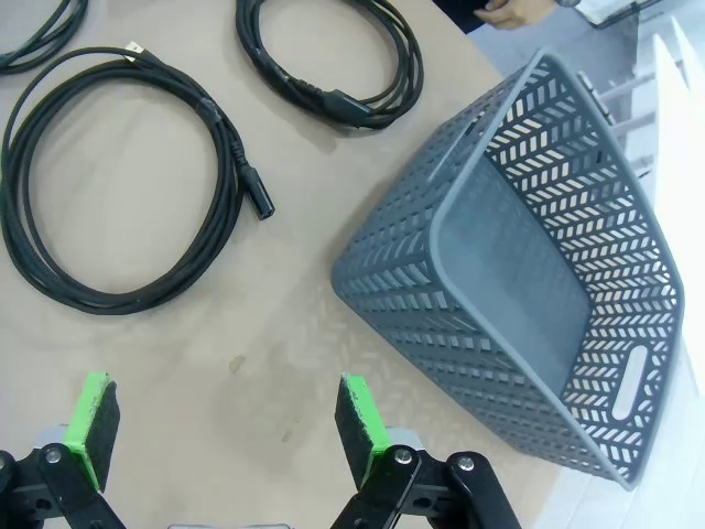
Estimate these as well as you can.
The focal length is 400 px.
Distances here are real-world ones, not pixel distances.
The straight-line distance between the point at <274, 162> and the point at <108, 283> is 13.6 cm.
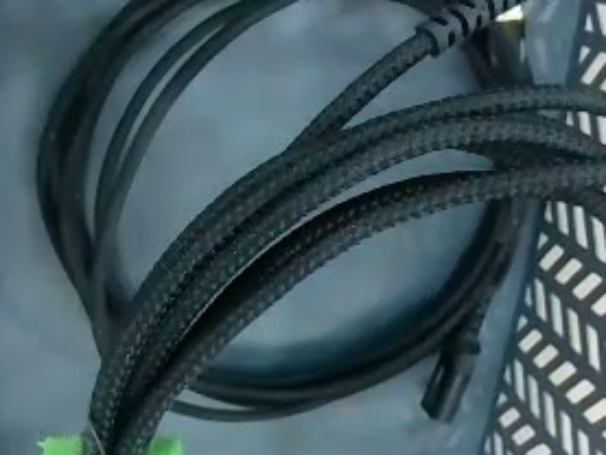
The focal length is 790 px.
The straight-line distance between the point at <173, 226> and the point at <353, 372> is 8.3 cm.
